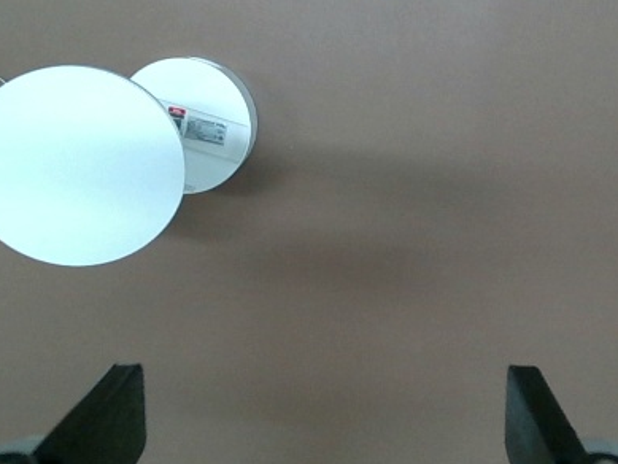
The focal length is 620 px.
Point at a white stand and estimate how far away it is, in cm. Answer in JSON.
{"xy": [210, 104], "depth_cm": 52.2}
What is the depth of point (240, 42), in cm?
54.5
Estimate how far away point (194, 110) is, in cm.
52.5
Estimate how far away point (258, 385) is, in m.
0.599
